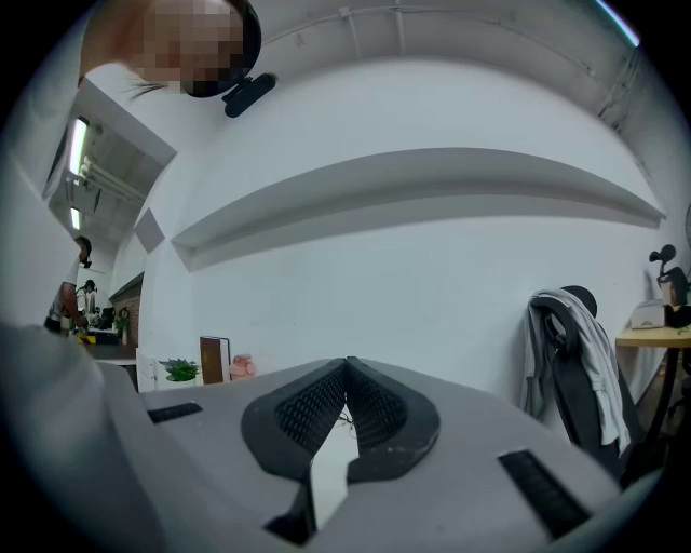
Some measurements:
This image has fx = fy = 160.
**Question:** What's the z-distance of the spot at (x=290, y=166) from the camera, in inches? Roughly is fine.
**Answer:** The depth is 17 inches.

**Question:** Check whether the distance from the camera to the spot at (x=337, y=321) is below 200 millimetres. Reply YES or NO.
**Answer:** NO.

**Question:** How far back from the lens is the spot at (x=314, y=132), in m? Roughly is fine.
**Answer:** That's 0.46 metres.

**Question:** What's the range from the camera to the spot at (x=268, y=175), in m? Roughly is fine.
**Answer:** That's 0.46 metres.

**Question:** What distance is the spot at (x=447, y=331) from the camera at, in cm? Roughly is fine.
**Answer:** 39 centimetres.

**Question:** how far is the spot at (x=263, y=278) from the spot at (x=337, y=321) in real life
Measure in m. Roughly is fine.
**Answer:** Roughly 0.32 metres.

